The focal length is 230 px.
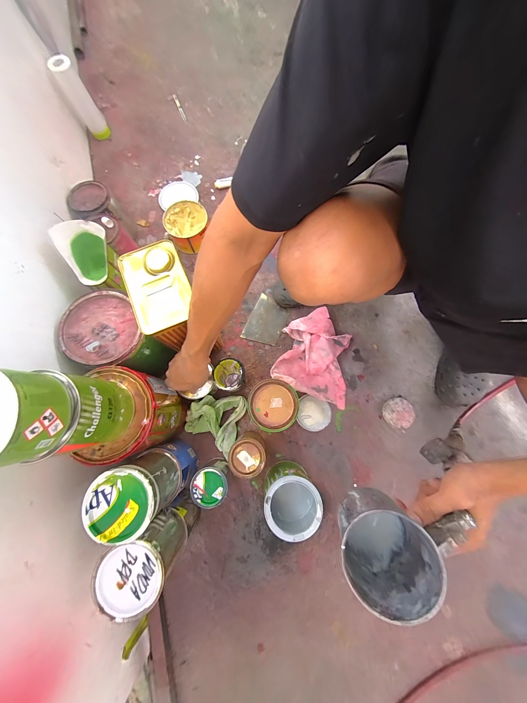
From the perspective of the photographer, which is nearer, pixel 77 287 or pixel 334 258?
pixel 334 258

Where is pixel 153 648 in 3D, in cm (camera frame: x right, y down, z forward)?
(-22.6, 61.1, 47.5)

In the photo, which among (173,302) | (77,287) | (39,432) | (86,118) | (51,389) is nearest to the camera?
(39,432)

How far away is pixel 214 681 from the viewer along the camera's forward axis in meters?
0.489

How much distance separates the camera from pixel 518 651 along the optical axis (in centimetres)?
49.4

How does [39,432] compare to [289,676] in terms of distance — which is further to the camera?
[289,676]

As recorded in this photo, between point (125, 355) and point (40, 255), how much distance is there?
285 millimetres

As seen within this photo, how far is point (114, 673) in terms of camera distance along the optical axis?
1.271ft

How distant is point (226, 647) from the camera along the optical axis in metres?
0.500

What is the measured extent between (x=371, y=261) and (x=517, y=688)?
98.3cm

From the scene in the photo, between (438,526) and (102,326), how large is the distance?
62.0cm

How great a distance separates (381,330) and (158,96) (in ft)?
3.851

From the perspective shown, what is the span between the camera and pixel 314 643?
0.500 m

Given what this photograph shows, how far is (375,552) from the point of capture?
270mm

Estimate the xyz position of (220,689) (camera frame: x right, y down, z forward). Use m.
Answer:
(-0.090, 0.712, 0.486)

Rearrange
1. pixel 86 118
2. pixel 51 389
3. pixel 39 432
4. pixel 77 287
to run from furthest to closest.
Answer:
1. pixel 86 118
2. pixel 77 287
3. pixel 51 389
4. pixel 39 432

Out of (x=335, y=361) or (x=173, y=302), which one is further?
(x=335, y=361)

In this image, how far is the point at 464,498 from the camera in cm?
27.5

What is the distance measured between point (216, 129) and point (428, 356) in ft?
3.451

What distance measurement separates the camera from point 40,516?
0.340 metres

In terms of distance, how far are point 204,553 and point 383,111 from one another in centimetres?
76.1

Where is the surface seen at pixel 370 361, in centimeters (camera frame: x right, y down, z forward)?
(29.4, 2.8, 63.2)

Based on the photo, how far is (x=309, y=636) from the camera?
1.647ft
